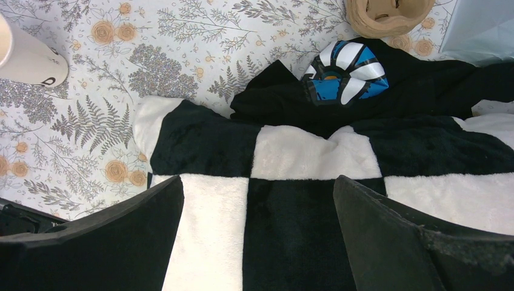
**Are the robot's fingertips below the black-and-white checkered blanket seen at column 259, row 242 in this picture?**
no

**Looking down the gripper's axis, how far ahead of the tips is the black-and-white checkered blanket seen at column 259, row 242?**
0.8 inches

